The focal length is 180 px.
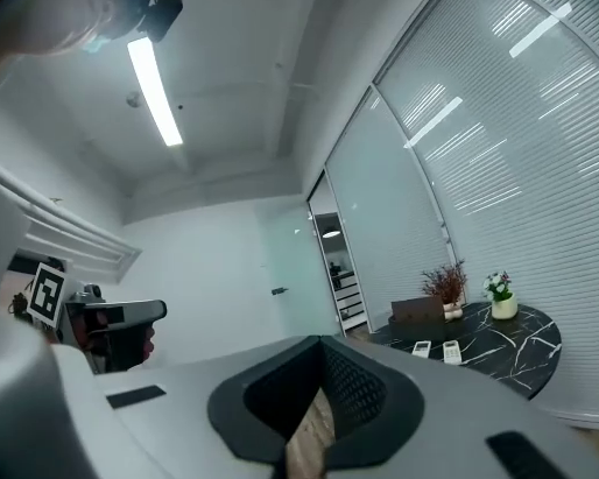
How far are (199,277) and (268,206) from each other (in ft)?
4.843

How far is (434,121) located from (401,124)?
254mm

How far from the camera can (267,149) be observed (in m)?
2.932

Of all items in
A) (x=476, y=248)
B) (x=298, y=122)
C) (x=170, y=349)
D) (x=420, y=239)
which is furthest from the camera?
(x=298, y=122)

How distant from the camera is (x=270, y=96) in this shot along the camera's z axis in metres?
1.979

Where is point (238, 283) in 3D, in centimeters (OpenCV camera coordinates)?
(-86.9, 61.4, 239.6)

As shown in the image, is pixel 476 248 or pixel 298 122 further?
pixel 298 122

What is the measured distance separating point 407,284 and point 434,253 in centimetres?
35.6

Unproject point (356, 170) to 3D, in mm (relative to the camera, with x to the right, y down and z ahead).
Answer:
(514, -647, 1533)

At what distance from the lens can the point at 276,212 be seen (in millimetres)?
2803

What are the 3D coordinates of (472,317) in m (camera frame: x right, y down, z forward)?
(0.747, 0.335, 0.511)

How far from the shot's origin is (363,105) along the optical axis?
123.6 cm

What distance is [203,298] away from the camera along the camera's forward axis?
224.9 cm

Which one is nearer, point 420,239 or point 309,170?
point 420,239

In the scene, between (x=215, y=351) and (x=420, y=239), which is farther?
(x=215, y=351)

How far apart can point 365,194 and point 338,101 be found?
3.321 ft

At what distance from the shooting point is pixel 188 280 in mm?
2279

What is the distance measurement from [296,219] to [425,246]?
2.102 metres

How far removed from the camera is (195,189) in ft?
8.787

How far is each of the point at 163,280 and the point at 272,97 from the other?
113.61 inches

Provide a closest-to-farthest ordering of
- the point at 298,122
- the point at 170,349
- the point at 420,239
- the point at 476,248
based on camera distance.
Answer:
the point at 476,248, the point at 420,239, the point at 170,349, the point at 298,122

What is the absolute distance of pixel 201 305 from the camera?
221.7 cm

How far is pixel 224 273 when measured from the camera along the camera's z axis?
2.399 m
